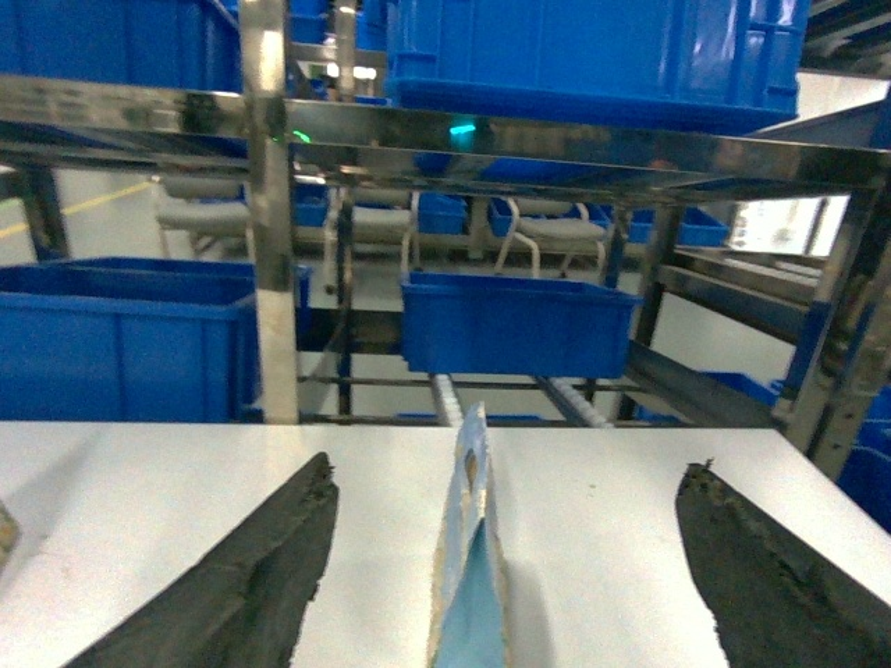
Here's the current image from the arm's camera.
which direction should the robot hand go, and how much, to face the bag located at (468, 557) straight on
A) left: 0.4 centimetres, down: 20.6 centimetres B) left: 0.4 centimetres, up: 20.6 centimetres
A
How far does the arm still need to advance before the fingertips are even with the bag located at (468, 557)?
A) 7.1 centimetres B) 14.9 centimetres C) 10.3 centimetres
B
